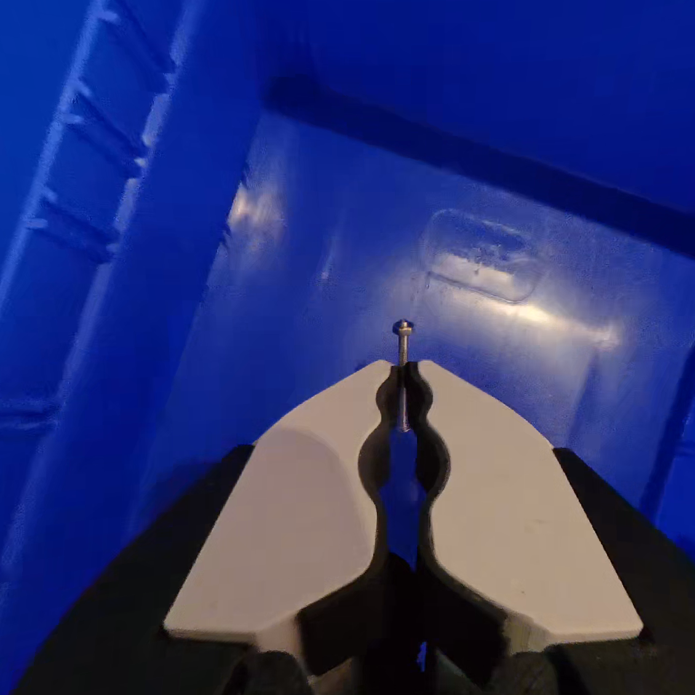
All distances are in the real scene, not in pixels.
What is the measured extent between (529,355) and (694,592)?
0.121 meters

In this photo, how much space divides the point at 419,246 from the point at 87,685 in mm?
158

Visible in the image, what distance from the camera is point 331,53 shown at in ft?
0.564

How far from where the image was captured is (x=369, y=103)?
0.618 feet

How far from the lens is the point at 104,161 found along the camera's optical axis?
0.131m

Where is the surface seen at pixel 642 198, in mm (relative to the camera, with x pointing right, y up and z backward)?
(110, 54, -178)

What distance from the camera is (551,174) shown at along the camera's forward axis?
0.597 ft

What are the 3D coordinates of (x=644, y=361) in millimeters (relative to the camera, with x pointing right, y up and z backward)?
(111, -6, -172)

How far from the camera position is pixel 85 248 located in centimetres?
13.0

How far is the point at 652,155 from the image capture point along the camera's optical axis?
0.158 metres

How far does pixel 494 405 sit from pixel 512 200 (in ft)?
0.350

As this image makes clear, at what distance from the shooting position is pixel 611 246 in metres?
0.178

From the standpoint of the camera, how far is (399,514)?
0.175 metres
